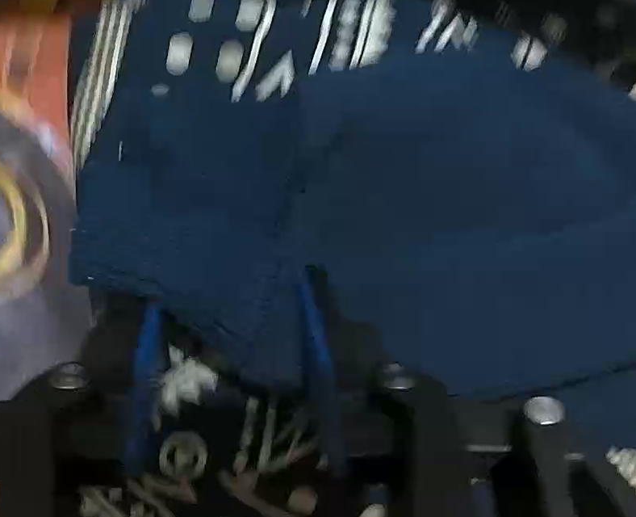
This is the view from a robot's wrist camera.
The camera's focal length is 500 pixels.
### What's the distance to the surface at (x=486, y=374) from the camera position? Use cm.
11.9

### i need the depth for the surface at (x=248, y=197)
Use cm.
12.3

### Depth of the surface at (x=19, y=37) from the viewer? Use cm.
15.1

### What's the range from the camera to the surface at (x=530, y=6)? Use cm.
13.8

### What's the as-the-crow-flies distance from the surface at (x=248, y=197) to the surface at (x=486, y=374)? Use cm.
7.6

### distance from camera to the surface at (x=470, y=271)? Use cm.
12.6

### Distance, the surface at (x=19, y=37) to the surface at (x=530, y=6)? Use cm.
18.9

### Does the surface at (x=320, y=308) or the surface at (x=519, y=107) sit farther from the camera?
surface at (x=519, y=107)

